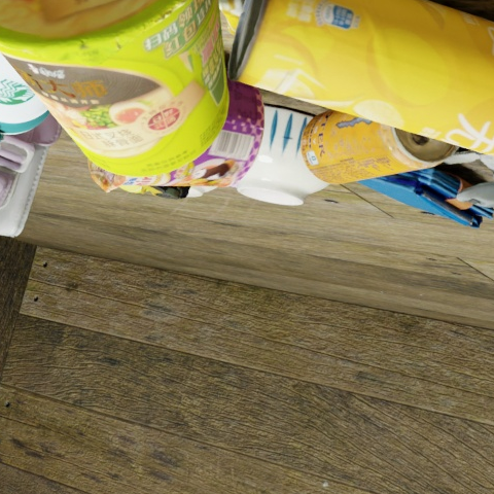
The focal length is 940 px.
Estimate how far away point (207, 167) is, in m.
0.625
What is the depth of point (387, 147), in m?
0.643
